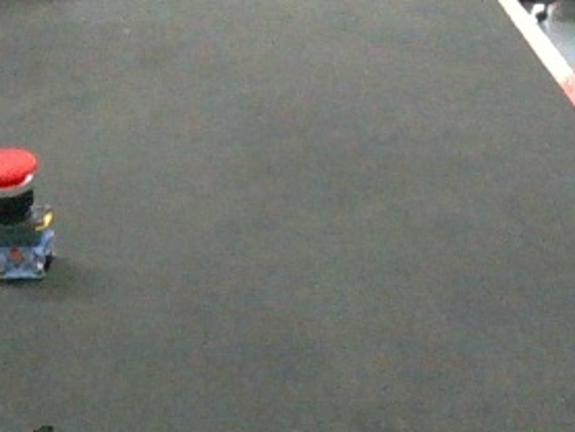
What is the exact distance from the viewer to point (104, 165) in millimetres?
704

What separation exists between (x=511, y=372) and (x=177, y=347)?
18.7cm

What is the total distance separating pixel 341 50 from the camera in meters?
0.98

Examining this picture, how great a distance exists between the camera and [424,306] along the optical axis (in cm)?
51.0

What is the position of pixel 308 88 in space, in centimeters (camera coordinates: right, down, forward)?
(2.2, -13.2, 87.7)

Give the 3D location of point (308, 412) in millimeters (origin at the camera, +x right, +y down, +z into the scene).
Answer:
(10, 101, 422)

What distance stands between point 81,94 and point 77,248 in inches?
12.87

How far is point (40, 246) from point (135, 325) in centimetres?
8.5

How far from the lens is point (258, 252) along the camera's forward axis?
56.9 centimetres

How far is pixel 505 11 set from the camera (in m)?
1.12

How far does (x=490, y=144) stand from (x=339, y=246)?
0.24 metres

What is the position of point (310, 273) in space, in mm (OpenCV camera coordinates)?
(15, 38, 546)

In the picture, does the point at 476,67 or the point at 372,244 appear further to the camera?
the point at 476,67

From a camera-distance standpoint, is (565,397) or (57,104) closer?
(565,397)

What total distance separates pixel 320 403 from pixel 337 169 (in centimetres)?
30.3

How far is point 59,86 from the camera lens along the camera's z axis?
884 millimetres

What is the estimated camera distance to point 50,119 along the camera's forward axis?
0.80 meters

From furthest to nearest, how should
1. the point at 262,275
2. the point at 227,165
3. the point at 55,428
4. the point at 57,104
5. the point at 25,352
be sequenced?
the point at 57,104 > the point at 227,165 > the point at 262,275 > the point at 25,352 > the point at 55,428

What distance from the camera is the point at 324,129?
77.9cm

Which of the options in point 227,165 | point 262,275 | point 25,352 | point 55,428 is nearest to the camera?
point 55,428

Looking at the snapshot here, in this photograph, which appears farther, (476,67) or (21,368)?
(476,67)

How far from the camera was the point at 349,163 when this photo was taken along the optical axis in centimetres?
71.0

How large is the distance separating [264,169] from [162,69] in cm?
28.4
